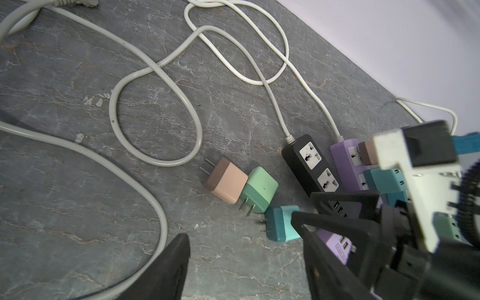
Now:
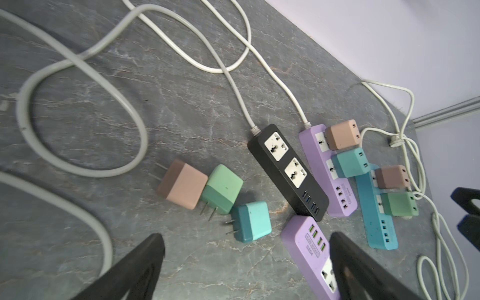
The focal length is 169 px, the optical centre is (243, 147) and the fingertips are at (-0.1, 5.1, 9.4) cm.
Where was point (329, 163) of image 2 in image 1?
[362, 177]
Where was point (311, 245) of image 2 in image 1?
[341, 256]
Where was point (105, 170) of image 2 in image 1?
[165, 161]
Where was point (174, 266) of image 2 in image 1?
[214, 253]
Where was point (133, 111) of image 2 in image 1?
[194, 113]
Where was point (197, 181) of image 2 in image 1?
[239, 179]
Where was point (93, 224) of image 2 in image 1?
[154, 205]
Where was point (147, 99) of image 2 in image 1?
[200, 104]
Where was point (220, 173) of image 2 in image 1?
[258, 175]
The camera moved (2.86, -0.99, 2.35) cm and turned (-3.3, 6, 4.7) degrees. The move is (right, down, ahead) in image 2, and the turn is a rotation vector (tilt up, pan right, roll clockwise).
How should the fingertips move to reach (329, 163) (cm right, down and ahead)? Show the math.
Match in image 1: (362, 177)
Lens distortion: small
With the camera's turn undone = (362, 177) rotated by (3.3, -6, -4.7) degrees = (338, 157)
Parallax in x = 338 - 329 = 9 px, too small to triangulate
Depth by eye ≈ 31.0 cm
Right of the camera ≈ 15.9 cm
Down from the camera ≈ 2.8 cm
Offset = (right, down, depth) - fingertips = (15.9, 2.8, 31.0) - (-0.1, 5.1, 9.4) = (16.0, -2.3, 21.6) cm
Between the fingers? no
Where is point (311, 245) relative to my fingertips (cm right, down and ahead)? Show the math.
Match in image 1: (341, 256)
Lens distortion: small, but non-square pixels can throw off triangulation
Depth by eye ≈ 24.0 cm
Right of the camera ≈ 9.6 cm
Down from the camera ≈ 13.1 cm
Offset = (right, down, depth) - fingertips = (9.6, 13.1, 24.0) - (-0.1, 5.1, 9.4) = (9.7, 8.0, 14.6) cm
Between the fingers? no
